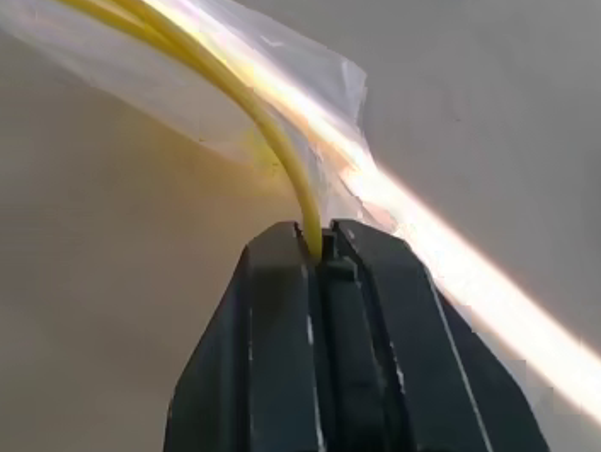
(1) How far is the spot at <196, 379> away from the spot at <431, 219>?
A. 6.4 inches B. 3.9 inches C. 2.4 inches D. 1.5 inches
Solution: A. 6.4 inches
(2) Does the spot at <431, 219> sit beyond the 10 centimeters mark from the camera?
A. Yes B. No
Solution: A. Yes
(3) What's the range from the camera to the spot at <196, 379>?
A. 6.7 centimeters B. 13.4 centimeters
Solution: A. 6.7 centimeters
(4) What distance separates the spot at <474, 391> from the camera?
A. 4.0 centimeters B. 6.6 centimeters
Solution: B. 6.6 centimeters
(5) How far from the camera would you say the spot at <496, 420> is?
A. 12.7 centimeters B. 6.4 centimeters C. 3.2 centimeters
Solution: B. 6.4 centimeters
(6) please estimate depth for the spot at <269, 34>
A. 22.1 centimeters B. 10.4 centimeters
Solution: A. 22.1 centimeters
